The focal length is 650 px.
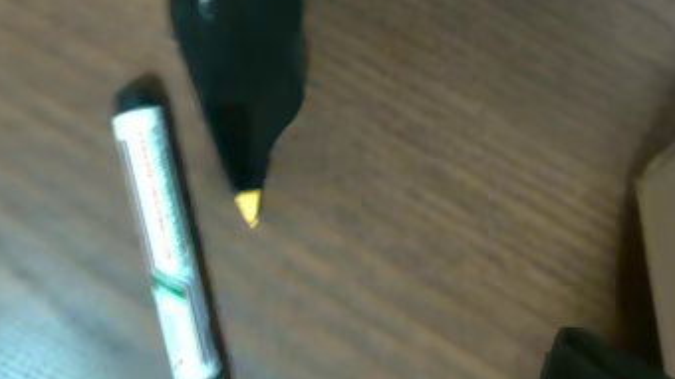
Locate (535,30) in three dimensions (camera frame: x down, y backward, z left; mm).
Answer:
(-59, -248, -72)

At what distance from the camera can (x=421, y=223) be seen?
24.1cm

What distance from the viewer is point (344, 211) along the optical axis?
0.773ft

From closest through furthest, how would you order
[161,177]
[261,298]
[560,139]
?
1. [161,177]
2. [261,298]
3. [560,139]

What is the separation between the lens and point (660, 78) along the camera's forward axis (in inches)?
10.15

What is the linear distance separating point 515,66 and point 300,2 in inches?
3.36

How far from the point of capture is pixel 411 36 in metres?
0.239

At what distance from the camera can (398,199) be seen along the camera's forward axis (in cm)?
23.9

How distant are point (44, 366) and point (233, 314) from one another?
0.068m

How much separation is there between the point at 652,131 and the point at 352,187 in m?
0.115

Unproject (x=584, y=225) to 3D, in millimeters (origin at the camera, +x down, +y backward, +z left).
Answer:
(12, -253, -89)

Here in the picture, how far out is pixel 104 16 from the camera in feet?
0.715

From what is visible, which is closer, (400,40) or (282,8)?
(282,8)

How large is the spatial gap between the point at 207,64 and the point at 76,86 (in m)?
0.050

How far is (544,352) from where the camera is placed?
25.1 cm

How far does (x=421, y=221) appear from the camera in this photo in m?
0.241

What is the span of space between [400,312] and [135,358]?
95mm

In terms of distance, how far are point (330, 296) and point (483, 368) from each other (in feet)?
0.199

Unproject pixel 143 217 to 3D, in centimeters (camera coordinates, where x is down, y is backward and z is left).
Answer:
(0.9, -20.9, 6.5)

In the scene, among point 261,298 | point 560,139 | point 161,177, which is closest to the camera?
point 161,177

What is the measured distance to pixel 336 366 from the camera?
9.30 inches

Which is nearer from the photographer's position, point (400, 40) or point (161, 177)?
point (161, 177)
